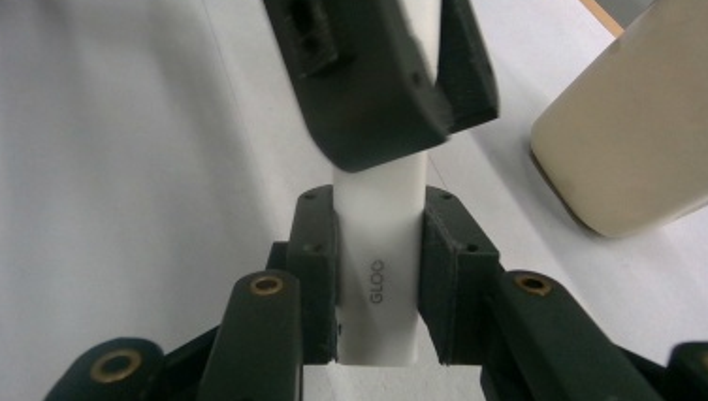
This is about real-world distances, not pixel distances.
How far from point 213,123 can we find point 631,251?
233 mm

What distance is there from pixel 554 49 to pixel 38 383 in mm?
389

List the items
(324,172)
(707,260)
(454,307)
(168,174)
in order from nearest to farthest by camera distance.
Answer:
(454,307)
(168,174)
(324,172)
(707,260)

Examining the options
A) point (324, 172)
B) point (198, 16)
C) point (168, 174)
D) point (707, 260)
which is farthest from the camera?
point (707, 260)

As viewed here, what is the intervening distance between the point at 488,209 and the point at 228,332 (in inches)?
6.97

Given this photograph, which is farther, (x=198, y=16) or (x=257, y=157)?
(x=198, y=16)

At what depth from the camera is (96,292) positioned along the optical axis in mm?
128

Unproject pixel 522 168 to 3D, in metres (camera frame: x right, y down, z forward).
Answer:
(0.097, -0.019, 0.240)

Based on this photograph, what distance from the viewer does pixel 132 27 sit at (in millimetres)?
196

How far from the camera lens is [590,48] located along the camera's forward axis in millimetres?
373

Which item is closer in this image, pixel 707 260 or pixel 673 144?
pixel 673 144

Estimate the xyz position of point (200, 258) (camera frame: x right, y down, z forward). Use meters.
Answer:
(-0.056, 0.021, 0.146)

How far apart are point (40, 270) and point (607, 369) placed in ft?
0.495

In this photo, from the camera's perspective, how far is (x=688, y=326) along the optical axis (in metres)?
0.216

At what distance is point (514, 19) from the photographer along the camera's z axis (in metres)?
0.352

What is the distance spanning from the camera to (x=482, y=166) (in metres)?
0.230

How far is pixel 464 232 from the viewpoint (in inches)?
3.16

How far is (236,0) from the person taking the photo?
0.234 m

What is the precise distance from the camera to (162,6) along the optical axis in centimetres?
21.1

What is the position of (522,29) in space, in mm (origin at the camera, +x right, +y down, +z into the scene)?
(141, -144, 346)

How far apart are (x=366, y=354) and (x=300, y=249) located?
3.6 centimetres

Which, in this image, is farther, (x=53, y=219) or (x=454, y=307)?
(x=53, y=219)

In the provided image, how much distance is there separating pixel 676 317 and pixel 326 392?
193 millimetres
